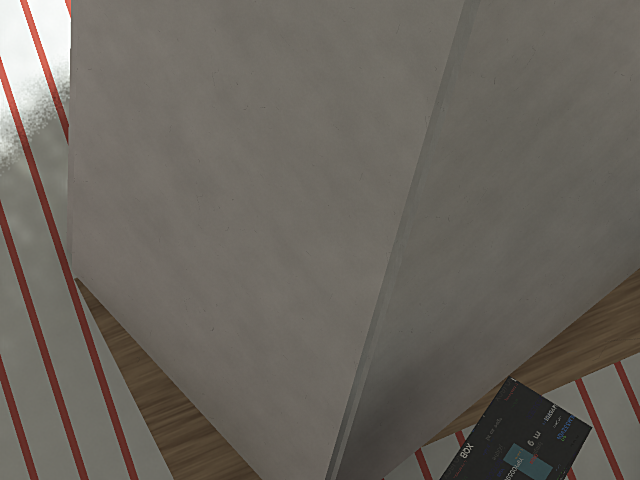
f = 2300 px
Q: Range to point column 207, row 365? (Unit: meters) Number only.
A: 1.46
Q: point column 337, row 71 or point column 243, row 442 nearer to camera
A: point column 337, row 71
Q: What's the straight distance from point column 598, row 46 over to point column 602, row 257? (Unit: meters) Number only.
A: 0.39
Q: Measure how far point column 207, row 365 and point column 337, row 71 are from each other. (Unit: meters) Number only.
A: 0.42
Q: I need to know: is point column 479, row 191 nearer the camera than point column 12, row 358 is?
A: Yes
Q: Which is closer to where the photo was taken from, point column 598, row 46 or point column 602, row 257?
A: point column 598, row 46
Q: Point column 12, row 358 and point column 243, row 442: distance? (Unit: meters) Number only.
A: 0.17
